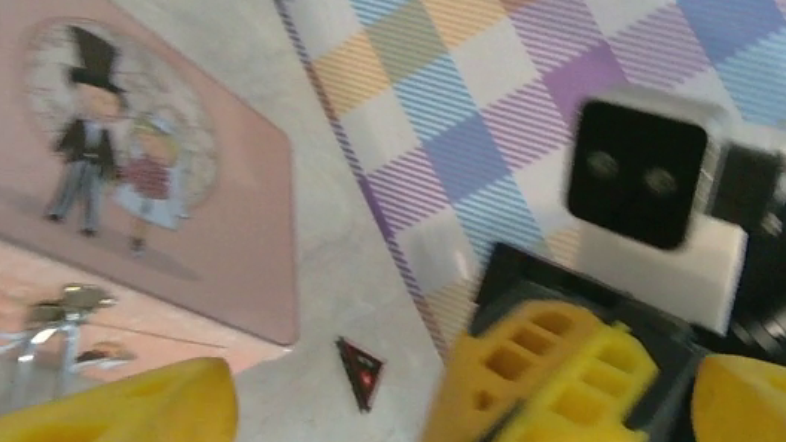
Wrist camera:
How far ahead of your fingertips is the cartoon couple near x=152, y=174, counting only the way the gripper faces?
20.2 centimeters

Is the cartoon couple near x=152, y=174 left or right of the gripper, and by how much?
left by 15.9 centimeters

